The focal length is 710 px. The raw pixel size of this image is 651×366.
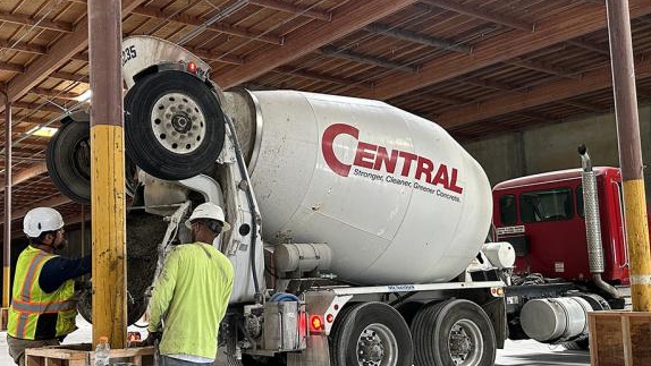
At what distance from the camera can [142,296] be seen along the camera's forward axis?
6.33 m

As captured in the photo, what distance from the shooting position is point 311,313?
7208 mm

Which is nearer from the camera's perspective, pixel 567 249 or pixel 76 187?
pixel 76 187

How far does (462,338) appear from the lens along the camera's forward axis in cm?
890

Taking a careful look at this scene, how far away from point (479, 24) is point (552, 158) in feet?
34.2

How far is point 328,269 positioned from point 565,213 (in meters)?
5.30

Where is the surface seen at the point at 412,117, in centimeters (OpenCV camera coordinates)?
(104, -80, 891)

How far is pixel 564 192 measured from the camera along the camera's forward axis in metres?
11.8

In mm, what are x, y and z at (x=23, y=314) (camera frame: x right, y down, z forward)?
(-2286, 993, 5131)

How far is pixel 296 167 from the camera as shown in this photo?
7375mm

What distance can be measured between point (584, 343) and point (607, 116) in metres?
14.2

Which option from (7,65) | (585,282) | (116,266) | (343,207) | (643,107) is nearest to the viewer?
(116,266)

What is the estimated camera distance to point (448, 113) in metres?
24.9

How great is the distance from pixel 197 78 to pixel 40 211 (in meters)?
1.88

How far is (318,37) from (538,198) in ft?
22.1

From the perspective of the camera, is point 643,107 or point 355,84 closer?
point 355,84

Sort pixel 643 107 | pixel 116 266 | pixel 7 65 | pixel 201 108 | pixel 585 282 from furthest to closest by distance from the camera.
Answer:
pixel 643 107 → pixel 7 65 → pixel 585 282 → pixel 201 108 → pixel 116 266

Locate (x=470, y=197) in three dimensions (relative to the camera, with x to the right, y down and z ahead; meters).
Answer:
(1.80, 0.19, 9.21)

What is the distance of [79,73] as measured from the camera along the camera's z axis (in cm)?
1918

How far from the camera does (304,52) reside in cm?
1693

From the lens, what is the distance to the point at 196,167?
20.2ft

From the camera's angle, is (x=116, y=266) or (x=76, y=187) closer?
(x=116, y=266)

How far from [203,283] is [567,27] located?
47.5ft
